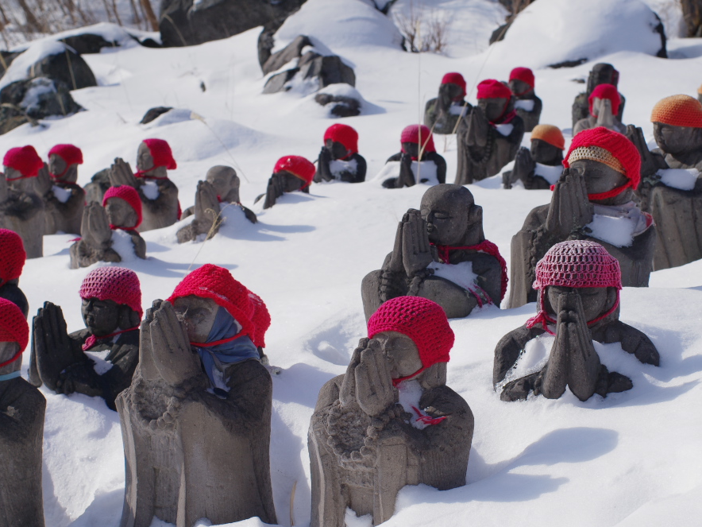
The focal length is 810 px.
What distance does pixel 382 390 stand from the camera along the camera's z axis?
101 inches

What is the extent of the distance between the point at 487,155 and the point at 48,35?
16.3 meters

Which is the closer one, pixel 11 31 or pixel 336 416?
pixel 336 416

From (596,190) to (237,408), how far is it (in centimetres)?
242

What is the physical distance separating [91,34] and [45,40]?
2.96 meters

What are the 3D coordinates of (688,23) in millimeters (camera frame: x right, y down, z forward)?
(6868, -4875, 16530)

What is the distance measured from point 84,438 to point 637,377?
238cm

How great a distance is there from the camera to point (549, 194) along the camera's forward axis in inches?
291

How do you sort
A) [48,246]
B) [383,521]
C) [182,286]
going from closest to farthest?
[383,521], [182,286], [48,246]

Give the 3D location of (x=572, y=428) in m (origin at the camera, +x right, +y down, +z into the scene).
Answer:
(0.77, 0.58, 2.83)

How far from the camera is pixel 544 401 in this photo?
3043mm

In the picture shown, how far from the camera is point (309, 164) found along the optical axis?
8229mm

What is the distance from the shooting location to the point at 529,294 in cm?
439

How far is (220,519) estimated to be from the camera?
2877 millimetres

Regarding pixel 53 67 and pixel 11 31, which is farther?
pixel 11 31

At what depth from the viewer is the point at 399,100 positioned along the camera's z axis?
13.9 meters

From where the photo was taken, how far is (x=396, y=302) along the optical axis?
2.86 meters

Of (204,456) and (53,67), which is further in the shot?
(53,67)

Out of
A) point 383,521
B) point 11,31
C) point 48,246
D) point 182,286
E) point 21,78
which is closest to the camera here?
point 383,521

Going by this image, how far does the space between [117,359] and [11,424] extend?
0.91m

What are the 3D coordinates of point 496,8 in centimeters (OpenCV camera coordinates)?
(427, -748, 2378)

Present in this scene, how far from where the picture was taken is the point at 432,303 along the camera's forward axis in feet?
9.54

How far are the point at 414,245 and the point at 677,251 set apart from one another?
89.0 inches
